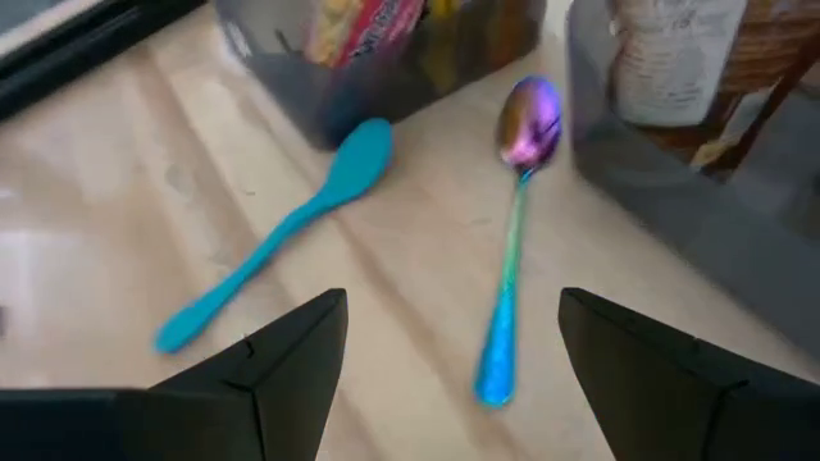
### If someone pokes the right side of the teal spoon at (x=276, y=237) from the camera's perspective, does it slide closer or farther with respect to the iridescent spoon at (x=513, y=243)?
farther

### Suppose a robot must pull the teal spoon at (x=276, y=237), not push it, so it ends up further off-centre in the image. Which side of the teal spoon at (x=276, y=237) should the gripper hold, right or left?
left

